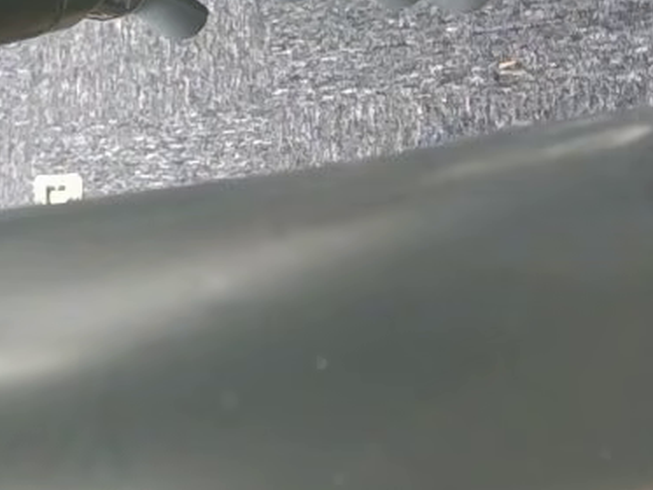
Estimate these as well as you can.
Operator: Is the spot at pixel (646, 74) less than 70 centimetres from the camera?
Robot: yes
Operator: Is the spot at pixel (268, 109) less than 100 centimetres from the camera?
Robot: yes
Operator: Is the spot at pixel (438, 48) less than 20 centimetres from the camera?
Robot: no
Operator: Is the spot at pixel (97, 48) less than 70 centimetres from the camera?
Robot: yes
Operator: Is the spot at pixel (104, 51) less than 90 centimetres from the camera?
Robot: yes
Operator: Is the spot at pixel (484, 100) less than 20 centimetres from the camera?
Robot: no
